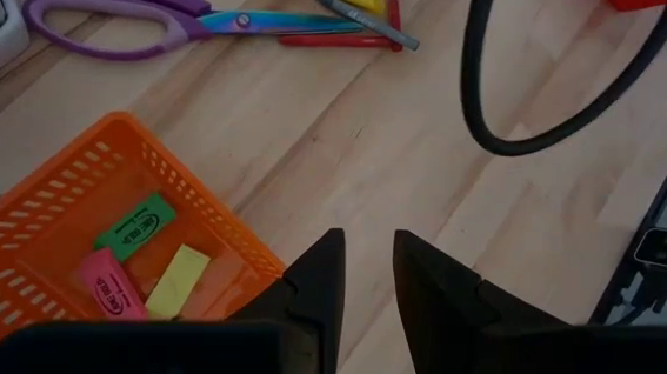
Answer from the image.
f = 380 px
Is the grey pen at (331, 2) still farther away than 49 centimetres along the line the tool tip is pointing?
no
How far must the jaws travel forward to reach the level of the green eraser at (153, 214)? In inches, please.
4.6 inches
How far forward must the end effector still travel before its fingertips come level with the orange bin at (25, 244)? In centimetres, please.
9.0 centimetres
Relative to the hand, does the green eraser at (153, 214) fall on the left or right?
left
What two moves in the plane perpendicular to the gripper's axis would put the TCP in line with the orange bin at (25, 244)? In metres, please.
0.186 metres to the left, 0.049 metres down
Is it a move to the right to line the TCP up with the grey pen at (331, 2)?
no
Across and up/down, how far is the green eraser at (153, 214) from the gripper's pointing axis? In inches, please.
4.9 inches to the left, 1.7 inches down
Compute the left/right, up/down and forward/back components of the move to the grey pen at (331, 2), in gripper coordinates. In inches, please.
0.6 inches to the left, 3.4 inches up, 8.5 inches forward
